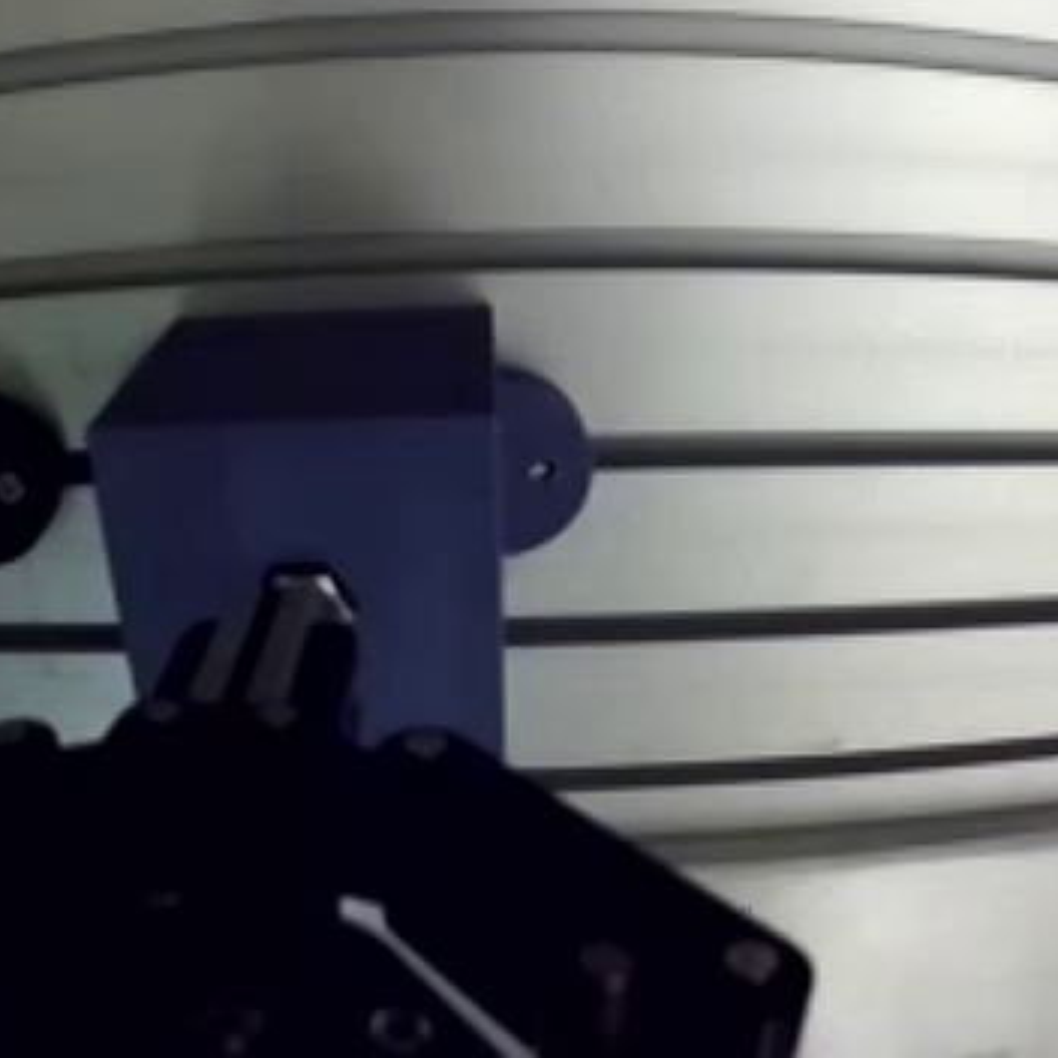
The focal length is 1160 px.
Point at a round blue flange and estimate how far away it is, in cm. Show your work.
Location: (548, 452)
Opposite edges: (541, 380), (552, 536)
Size in pixels = √((552 − 541)² + (536 − 380)²) = 156 px
Real size ≈ 3.7 cm
Depth = focal length × real size ÷ size in pixels = 1160 × 3.7 ÷ 156 = 27.5 cm
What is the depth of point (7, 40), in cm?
23.0
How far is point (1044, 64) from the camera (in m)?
0.238
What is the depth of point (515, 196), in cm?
25.0
